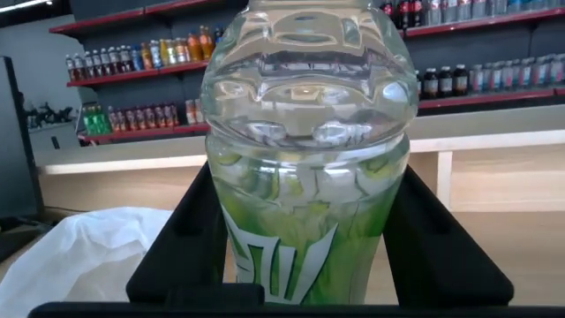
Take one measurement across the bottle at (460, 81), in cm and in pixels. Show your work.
Actual size: about 17.9 cm
Edge pixels: (460, 64), (460, 95)
Apparent size = 95 - 64 = 31 px
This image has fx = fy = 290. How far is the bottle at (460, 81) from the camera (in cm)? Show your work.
Distance = focal length * actual size / apparent size = 290 * 17.9 / 31 = 167.5 cm
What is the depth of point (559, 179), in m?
0.467
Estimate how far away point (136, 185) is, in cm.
65.3
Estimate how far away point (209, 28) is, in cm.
184.0
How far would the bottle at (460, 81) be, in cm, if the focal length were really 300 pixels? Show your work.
Distance = focal length * actual size / apparent size = 300 * 17.9 / 31 = 173.2 cm
